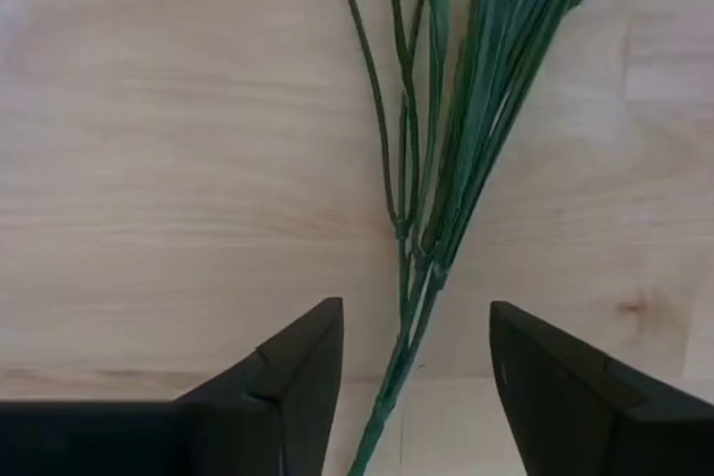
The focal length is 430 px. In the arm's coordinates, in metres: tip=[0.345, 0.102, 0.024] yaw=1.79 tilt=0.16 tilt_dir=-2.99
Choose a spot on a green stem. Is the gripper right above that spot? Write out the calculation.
Green stem: pixel (419, 277)
Spot straight below the gripper: (411, 277)
Gap right in the picture ≈ 0.003 m
Gap up in the picture ≈ 0.000 m
Picture right, in the arm's axes = (cos(yaw), sin(yaw)) = (cos(1.79), sin(1.79)) = (-0.217, 0.976)
Picture up, in the arm's axes = (-sin(yaw), cos(yaw)) = (-0.976, -0.217)
Move = gap right * picture right + gap up * picture up = 0.003 * (-0.217, 0.976) + 0.000 * (-0.976, -0.217) = (-0.001, 0.003) m
Target = tip + move = (0.345, 0.102) + (-0.001, 0.003) = (0.344, 0.105) m
Distance to move = sqrt((-0.001)^2 + 0.003^2) = 0.003 m
Lined up (within 0.02 m)? 0.003 < 0.02, so yes
